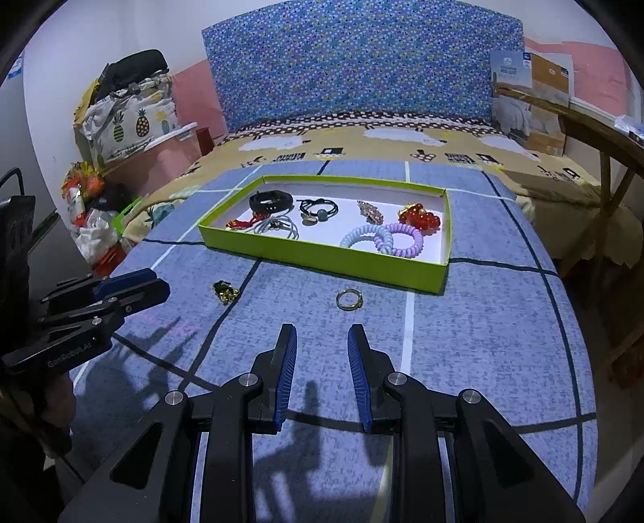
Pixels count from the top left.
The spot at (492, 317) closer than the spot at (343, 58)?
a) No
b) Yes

b

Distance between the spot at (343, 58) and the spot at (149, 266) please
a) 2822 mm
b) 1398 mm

b

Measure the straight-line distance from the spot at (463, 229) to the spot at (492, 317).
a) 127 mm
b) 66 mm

a

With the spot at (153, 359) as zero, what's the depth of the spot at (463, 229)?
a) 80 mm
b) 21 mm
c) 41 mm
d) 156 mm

a

